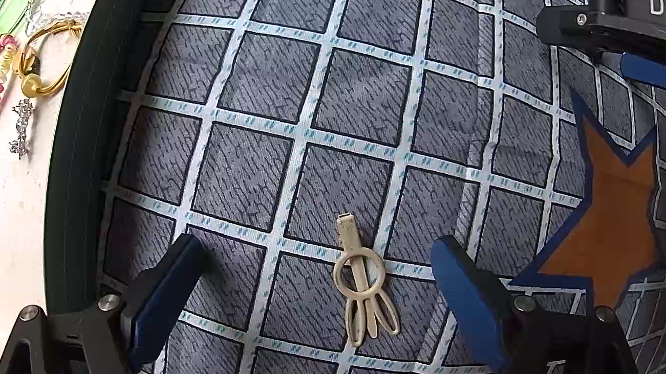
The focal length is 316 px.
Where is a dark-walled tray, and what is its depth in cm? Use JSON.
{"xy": [72, 119], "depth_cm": 9.7}
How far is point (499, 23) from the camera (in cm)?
13.1
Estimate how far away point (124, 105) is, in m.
0.126
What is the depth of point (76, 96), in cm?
9.7
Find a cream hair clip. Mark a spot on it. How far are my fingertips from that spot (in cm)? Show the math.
Where the fingertips would meet: pixel (315, 232), depth: about 13.1 cm
Cream hair clip: pixel (364, 280), depth: about 11.2 cm
Forward = object depth - fingertip depth = 11.2 - 13.1 = -1.9 cm
Right of the fingertips: about 1.9 cm
Down from the fingertips: about 1.4 cm
Total distance = sqrt(forward^2 + right^2 + down^2) = sqrt((-1.9)^2 + 1.9^2 + 1.4^2) = 3.0 cm
